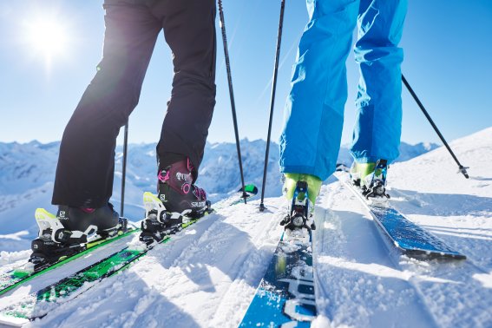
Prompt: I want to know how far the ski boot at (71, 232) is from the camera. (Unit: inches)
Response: 45.8

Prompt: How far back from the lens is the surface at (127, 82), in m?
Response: 1.343

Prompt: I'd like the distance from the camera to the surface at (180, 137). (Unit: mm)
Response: 1270

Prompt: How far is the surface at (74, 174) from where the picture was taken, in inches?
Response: 45.5

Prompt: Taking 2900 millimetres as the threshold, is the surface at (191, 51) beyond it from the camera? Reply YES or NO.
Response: NO

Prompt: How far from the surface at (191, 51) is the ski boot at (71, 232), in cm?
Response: 86.3

